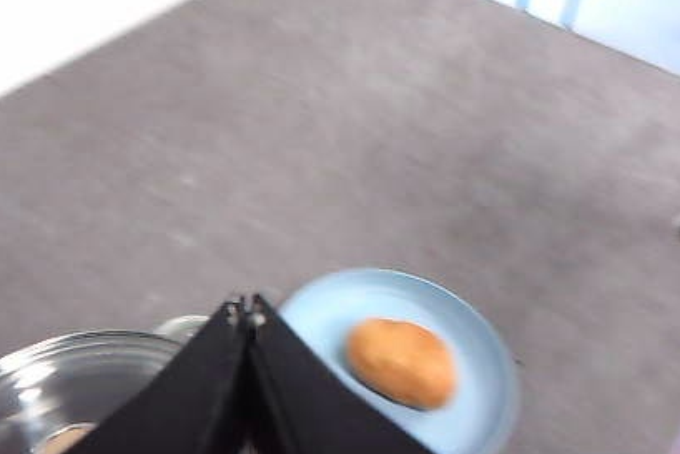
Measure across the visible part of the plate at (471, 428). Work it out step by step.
Actual span: about 20.1 cm
Edge pixels: (317, 278), (513, 424)
Span in the image = sqrt((513 - 317)^2 + (424 - 278)^2) = 244 px
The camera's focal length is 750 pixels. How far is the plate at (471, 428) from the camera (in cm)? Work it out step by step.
Distance from the camera = focal length * actual span / span in the image = 750 * 20.1 / 244 = 61.8 cm
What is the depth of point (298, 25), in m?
1.018
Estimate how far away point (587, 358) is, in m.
0.639
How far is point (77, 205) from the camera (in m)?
0.779
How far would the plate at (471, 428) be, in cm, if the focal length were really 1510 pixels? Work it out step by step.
Distance from the camera = focal length * actual span / span in the image = 1510 * 20.1 / 244 = 124.4 cm
